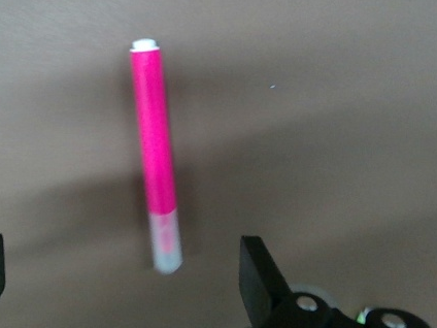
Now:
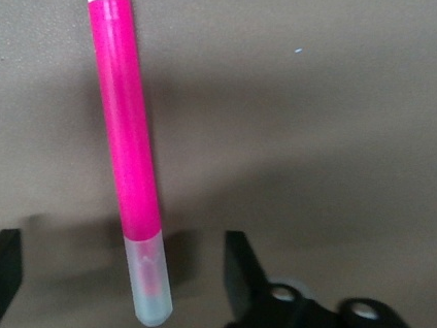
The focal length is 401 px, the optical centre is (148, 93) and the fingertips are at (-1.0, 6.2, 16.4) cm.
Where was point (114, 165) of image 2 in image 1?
[145, 164]
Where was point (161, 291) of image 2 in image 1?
[175, 248]
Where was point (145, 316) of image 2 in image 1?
[162, 267]
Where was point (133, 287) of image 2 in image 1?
[153, 246]
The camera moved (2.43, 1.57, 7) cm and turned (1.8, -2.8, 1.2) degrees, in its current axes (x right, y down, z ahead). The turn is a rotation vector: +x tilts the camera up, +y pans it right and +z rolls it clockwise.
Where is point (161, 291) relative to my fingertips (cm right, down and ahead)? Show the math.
In image 1: (175, 248)
Lens distortion: small
With the camera's turn undone = (175, 248) rotated by (-1.8, 2.8, -1.2) degrees = (199, 263)
Disparity in x = 199 - 161 = 38 px
Pixels from centre = 199 - 148 = 51 px
Depth = (focal length × move right - pixels from centre × move ahead) / disparity = (401 × 2.43 - 51 × 7) / 38 = (974.43 - 357) / 38 = 617.43 / 38 = 16.2 cm
Right of the camera = (x - centre x) × depth / focal length = (161 - 148) × 16.2 / 401 = 0.5 cm
Down from the camera = (y - centre y) × depth / focal length = (291 - 93) × 16.2 / 401 = 8.0 cm
From the fingertips = (right, down, depth) - fingertips = (0.5, 8.0, 16.2) - (-1.0, 6.2, 16.4) = (1.5, 1.8, -0.2) cm
Would closing now pinch that exact spot? no
